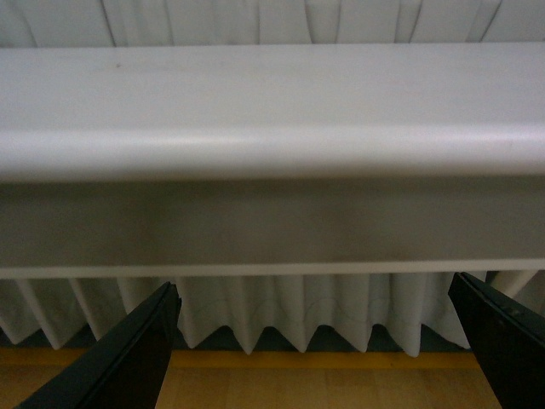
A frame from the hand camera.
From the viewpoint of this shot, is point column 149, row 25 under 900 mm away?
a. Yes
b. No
a
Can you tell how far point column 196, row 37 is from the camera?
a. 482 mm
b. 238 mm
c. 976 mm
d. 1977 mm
a
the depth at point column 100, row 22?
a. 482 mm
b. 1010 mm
a
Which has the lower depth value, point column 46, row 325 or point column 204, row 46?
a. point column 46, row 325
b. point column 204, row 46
b
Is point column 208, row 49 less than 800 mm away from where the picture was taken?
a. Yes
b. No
a
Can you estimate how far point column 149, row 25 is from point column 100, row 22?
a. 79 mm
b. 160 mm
a
